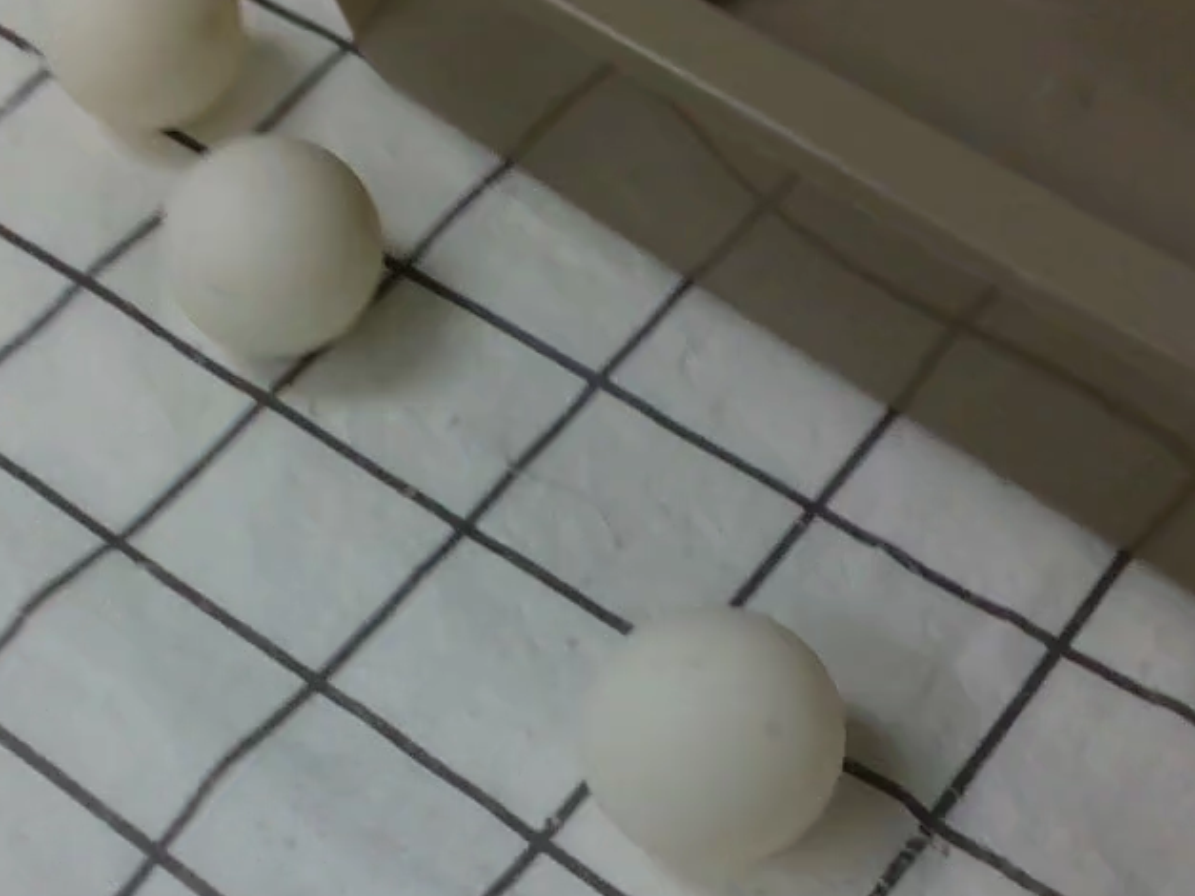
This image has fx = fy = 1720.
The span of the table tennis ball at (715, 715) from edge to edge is 3.9 centimetres.
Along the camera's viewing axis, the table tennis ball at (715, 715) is 24.9 centimetres out.
